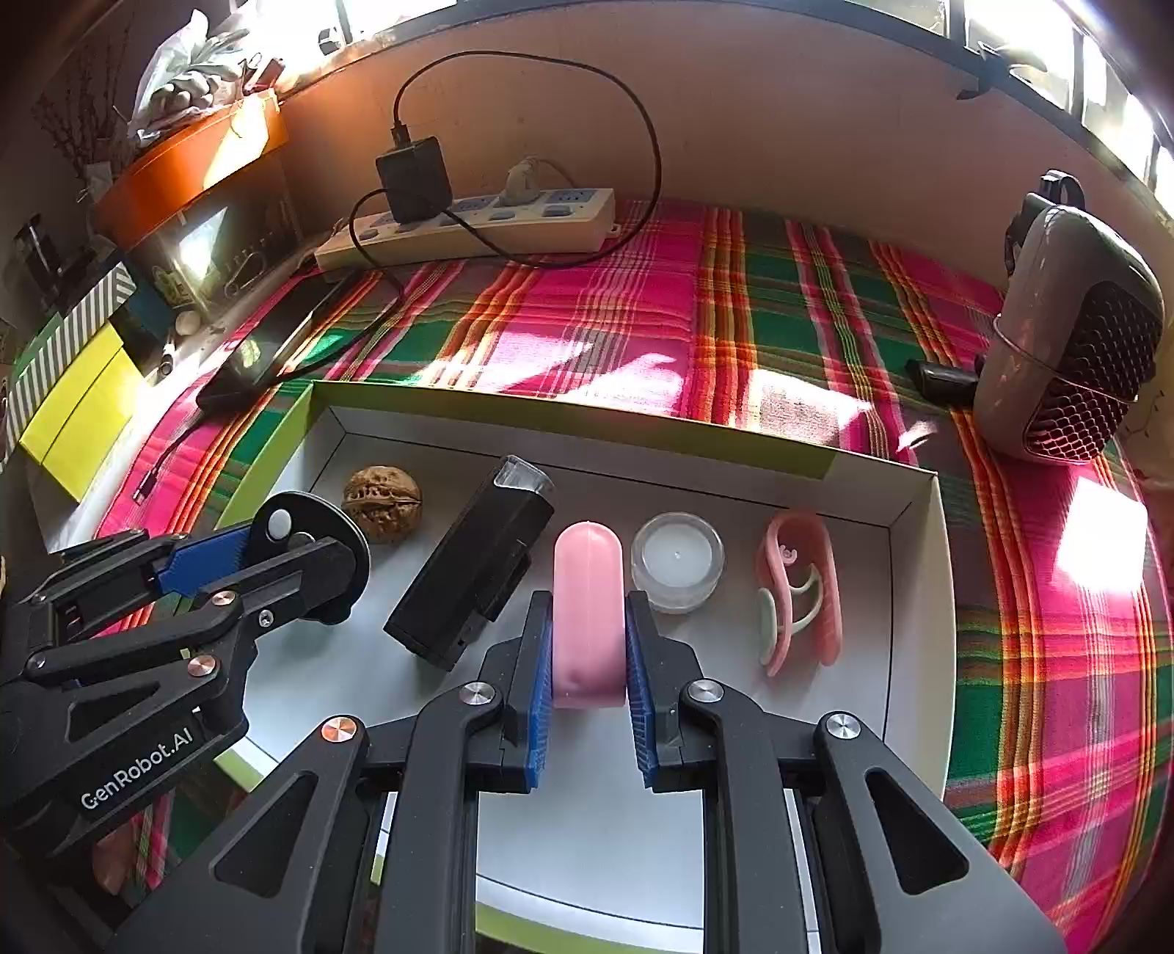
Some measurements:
If the photo were mistakenly rotated 180 degrees and then flipped left-to-right, which side of centre would the phone @ (263, 352) be on, left or right? Left.
After a 90-degree clockwise rotation of the image, is the phone @ (263, 352) positioned above or below the power strip @ (564, 220)? Above.
